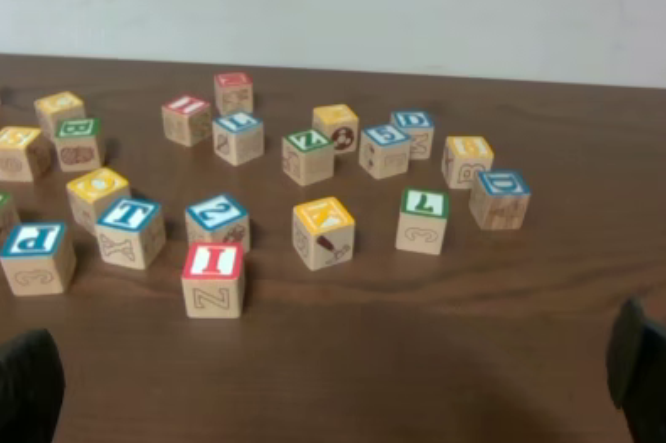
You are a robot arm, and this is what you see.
Along the gripper's pointing direction, would the yellow block at (324, 214) lie beyond a 10 cm advance?
A: No
B: Yes

B

sideways offset the yellow block at (324, 214) vs gripper

0.4 cm to the left

